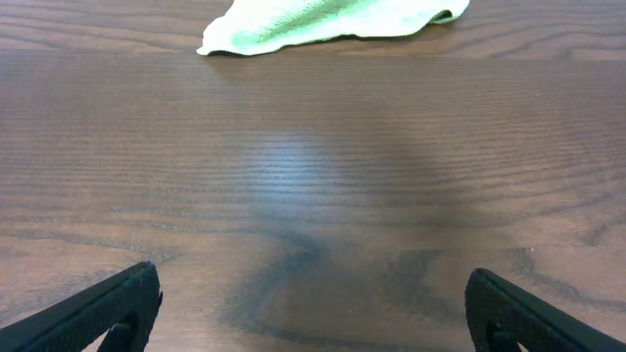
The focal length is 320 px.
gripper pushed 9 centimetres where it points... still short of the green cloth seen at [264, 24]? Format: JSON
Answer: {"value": true}
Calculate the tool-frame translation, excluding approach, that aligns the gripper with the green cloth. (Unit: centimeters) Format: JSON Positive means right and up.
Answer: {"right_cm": -3.9, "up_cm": 7.5}
